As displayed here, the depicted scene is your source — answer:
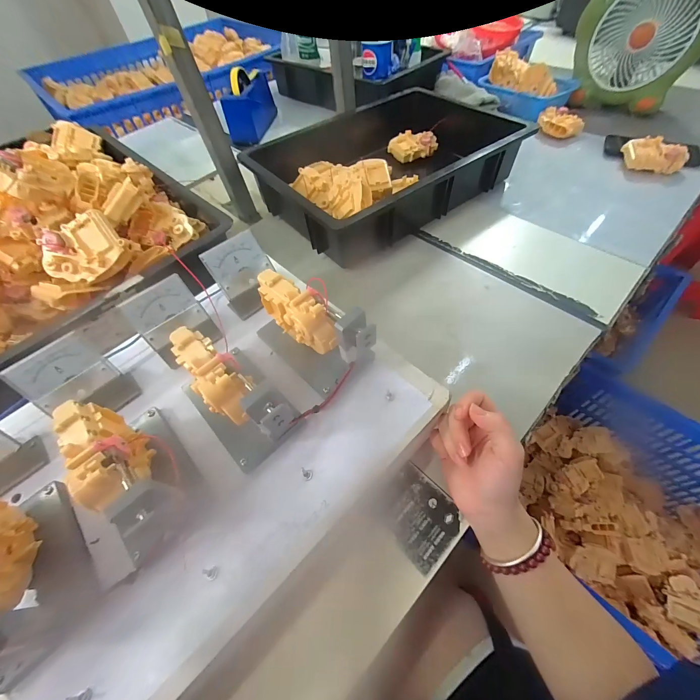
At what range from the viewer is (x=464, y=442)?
28.7 centimetres

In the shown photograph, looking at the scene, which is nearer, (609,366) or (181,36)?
(181,36)

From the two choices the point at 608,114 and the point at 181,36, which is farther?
the point at 608,114

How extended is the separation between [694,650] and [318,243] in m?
1.039

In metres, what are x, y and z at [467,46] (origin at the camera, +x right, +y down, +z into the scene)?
(0.329, -0.850, 0.878)

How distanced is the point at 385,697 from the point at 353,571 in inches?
8.40

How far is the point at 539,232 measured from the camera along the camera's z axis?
21.33 inches

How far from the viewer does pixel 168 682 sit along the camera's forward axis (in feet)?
0.684

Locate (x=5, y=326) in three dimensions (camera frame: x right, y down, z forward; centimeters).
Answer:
(-43.2, -2.9, 39.4)

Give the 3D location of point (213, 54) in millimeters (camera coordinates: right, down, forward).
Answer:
(-502, -1087, 1156)

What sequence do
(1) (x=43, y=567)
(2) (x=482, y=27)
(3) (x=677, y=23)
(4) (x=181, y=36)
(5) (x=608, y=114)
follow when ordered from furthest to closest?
(2) (x=482, y=27)
(5) (x=608, y=114)
(3) (x=677, y=23)
(4) (x=181, y=36)
(1) (x=43, y=567)

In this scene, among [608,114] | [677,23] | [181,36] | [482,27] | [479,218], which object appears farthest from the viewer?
[482,27]

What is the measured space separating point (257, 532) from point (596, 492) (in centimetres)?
89.3

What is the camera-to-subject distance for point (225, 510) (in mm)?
263

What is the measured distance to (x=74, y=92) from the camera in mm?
1089

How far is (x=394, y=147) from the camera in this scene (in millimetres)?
668

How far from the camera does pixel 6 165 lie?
1.172ft

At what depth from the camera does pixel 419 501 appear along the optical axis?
31.6 cm

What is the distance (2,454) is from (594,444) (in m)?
1.112

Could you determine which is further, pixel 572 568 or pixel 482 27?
pixel 482 27

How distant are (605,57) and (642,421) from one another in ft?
2.838

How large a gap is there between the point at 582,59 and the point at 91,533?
1.243 metres

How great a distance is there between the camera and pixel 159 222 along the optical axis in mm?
459
